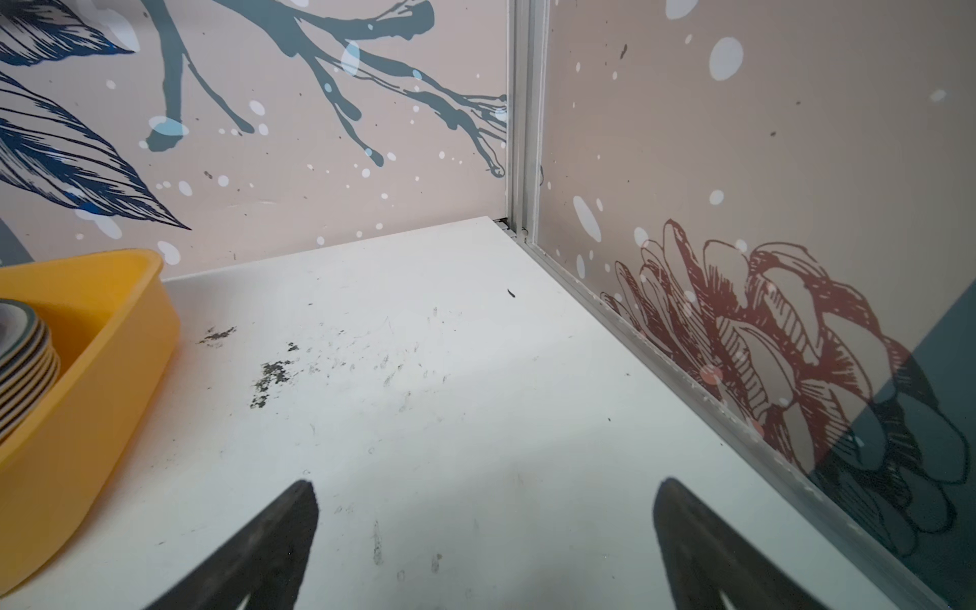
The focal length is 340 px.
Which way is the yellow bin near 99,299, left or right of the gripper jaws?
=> left
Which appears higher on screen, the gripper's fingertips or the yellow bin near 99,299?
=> the yellow bin near 99,299
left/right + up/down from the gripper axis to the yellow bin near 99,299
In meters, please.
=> left: 0.33 meters / down: 0.05 meters
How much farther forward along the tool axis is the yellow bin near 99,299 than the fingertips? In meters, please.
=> 0.21 meters
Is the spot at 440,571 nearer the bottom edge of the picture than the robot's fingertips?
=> yes
